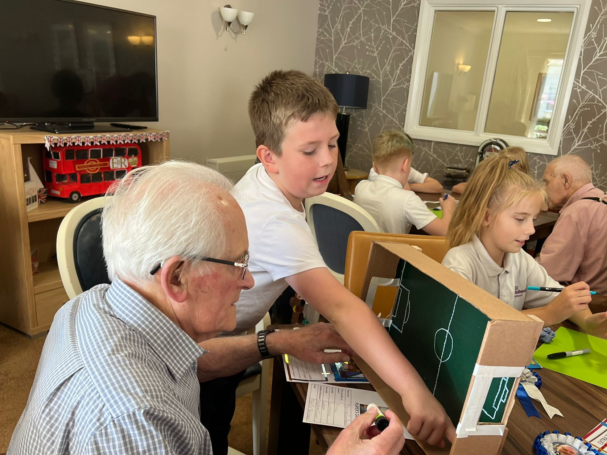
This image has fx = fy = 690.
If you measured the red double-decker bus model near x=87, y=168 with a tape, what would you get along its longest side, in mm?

The physical length of the red double-decker bus model near x=87, y=168 comes to roughly 396 mm.

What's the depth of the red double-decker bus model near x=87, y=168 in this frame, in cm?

In this image, the depth of the red double-decker bus model near x=87, y=168 is roughly 273.8 cm.

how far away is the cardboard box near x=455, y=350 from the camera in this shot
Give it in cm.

From the viewpoint of this photo, the cardboard box near x=455, y=350 is 123.5 cm away.

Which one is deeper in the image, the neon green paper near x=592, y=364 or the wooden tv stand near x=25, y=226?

Of the wooden tv stand near x=25, y=226 and the neon green paper near x=592, y=364, the more remote from the camera is the wooden tv stand.

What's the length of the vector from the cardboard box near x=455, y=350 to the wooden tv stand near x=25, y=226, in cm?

The estimated distance from the wooden tv stand near x=25, y=226 to the cardboard box near x=455, y=350 is 183.2 cm.

